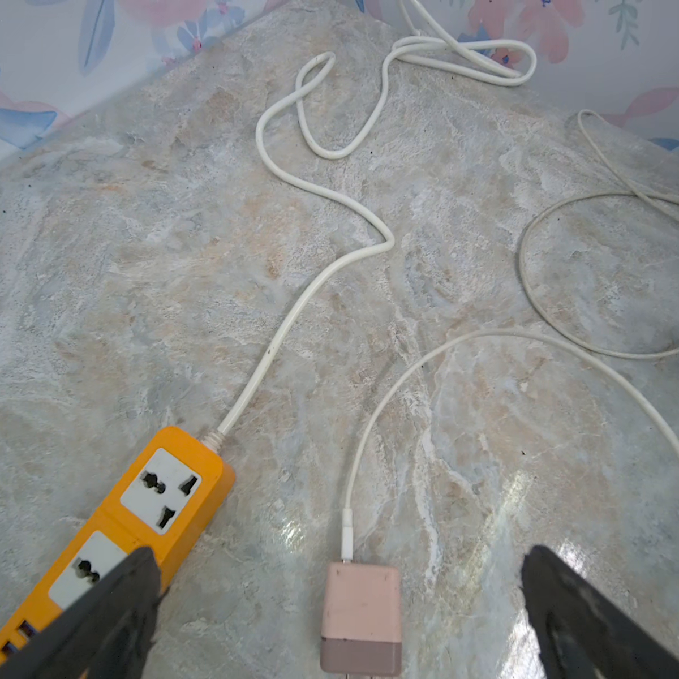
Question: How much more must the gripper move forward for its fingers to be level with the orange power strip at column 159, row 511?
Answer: 0.089 m

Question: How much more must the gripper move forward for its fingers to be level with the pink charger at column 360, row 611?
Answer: 0.058 m

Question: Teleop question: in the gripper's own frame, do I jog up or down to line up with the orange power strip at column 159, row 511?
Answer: down

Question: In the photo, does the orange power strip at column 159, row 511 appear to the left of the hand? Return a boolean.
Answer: true

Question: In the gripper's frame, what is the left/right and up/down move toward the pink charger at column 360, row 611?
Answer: 0.009 m right; 0.120 m down

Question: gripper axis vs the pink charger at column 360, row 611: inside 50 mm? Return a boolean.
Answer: false

